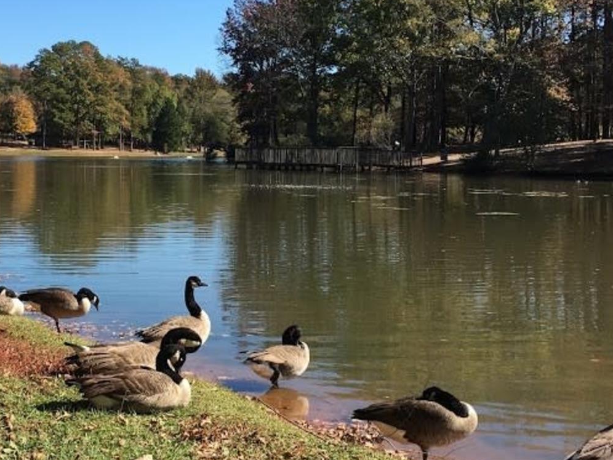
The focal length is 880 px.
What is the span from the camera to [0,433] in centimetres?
697

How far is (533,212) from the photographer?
122ft

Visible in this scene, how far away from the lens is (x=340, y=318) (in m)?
16.5

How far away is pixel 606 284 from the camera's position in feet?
67.6

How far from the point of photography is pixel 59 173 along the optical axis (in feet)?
230

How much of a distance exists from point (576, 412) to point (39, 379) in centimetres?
650

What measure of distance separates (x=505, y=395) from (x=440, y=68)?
68.0 metres

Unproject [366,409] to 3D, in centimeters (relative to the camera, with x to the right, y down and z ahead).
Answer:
(62, 191, 943)

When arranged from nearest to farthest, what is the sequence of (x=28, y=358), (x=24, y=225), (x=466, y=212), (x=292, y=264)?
(x=28, y=358) → (x=292, y=264) → (x=24, y=225) → (x=466, y=212)

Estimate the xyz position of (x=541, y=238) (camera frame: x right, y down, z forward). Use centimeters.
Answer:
(730, 27, 2862)

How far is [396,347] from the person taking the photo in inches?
562

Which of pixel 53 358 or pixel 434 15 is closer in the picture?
pixel 53 358

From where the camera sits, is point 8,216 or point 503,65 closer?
point 8,216

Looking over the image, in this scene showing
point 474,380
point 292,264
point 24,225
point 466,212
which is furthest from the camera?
point 466,212

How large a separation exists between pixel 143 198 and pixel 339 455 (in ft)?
128

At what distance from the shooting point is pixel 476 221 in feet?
111

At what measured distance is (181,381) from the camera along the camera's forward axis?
8412mm

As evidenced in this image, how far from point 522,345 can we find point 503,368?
1.57 meters

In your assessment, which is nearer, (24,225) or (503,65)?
(24,225)

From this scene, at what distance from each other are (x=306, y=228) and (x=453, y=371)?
18.9 meters

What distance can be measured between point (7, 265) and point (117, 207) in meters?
18.0

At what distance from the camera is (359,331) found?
50.6 ft

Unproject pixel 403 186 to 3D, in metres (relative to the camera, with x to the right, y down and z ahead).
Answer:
(5.97, -2.69, 55.95)
